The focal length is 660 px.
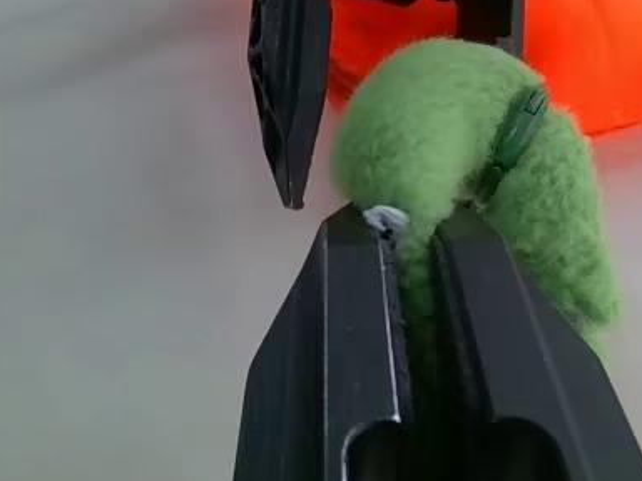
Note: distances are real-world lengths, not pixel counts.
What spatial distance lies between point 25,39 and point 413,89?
191mm

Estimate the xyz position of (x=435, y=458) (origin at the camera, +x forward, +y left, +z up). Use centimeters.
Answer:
(6.9, -1.2, -2.2)

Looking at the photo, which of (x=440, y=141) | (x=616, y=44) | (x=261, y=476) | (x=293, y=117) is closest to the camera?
(x=261, y=476)

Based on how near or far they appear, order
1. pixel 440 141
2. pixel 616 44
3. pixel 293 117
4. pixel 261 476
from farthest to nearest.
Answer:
pixel 616 44, pixel 293 117, pixel 440 141, pixel 261 476

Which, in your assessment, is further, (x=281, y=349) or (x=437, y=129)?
(x=437, y=129)

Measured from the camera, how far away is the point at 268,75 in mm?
154

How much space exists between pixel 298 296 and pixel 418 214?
0.021 meters

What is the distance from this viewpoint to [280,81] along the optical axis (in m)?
0.149

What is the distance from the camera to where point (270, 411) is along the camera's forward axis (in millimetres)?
64

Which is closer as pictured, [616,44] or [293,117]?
[293,117]

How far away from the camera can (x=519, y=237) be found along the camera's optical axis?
3.81 inches

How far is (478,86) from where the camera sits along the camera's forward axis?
3.92 inches

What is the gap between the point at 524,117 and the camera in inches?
3.94

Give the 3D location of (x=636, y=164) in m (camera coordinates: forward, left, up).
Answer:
(0.212, -0.103, 0.025)

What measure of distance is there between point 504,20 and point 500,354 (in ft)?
0.445

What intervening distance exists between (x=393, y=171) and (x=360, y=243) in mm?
15

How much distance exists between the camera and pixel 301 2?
0.148 m

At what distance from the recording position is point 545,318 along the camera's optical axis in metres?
0.069

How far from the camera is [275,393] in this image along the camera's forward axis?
65mm

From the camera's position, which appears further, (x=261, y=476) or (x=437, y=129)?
(x=437, y=129)

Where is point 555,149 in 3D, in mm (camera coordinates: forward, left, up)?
(100, -36, 14)

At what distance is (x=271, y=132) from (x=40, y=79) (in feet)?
0.377
